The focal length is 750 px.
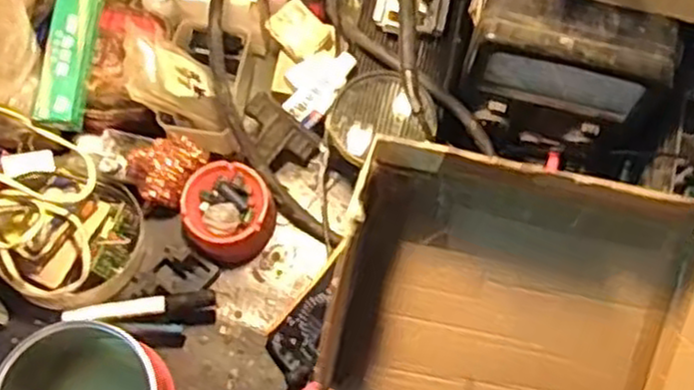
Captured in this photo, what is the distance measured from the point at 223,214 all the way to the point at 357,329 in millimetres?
182

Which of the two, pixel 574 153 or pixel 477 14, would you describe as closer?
pixel 477 14

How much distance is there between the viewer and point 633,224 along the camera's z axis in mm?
551

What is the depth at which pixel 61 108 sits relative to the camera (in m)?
0.667

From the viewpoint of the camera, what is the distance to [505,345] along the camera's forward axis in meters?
0.579

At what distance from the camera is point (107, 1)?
73.7 centimetres

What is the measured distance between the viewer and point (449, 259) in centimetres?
57.1

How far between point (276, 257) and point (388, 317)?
0.171 m

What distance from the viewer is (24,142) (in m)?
0.669

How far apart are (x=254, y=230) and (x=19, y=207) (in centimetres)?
21.1

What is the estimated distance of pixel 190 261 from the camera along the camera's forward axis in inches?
27.23

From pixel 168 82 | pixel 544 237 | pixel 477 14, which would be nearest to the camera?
pixel 544 237

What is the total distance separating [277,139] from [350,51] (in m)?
0.110

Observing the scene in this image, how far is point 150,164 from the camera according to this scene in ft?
2.245

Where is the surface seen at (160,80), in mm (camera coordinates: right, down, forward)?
(-170, -104, 678)

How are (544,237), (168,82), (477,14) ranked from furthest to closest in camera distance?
(168,82), (477,14), (544,237)

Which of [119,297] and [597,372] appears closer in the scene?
[597,372]

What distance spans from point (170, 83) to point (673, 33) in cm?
43.1

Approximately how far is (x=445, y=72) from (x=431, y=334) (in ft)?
0.870

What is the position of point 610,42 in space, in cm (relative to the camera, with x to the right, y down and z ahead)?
(20.5, -11.9, 58.2)

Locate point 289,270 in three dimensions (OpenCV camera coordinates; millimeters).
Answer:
(-55, 72, 706)

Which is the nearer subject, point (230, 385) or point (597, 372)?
point (597, 372)

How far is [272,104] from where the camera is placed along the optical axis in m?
0.712
